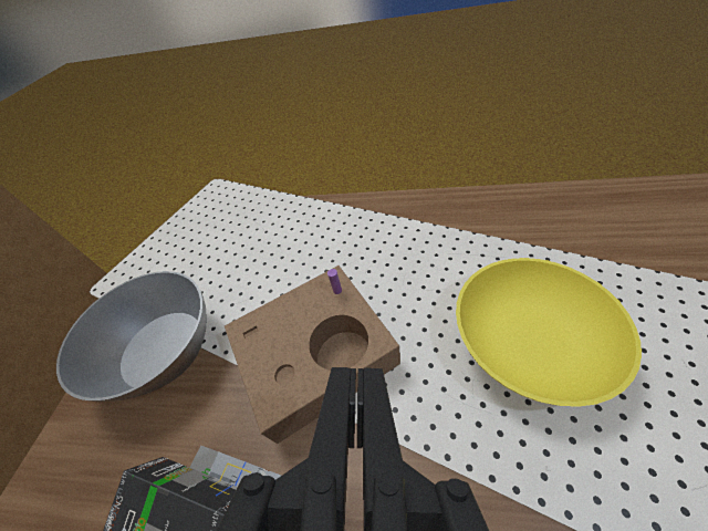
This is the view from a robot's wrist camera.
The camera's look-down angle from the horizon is 50 degrees.
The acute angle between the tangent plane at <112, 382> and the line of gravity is 34 degrees.
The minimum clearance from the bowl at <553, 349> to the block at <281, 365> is 45 millimetres.
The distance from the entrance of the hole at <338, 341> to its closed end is 30 millimetres.
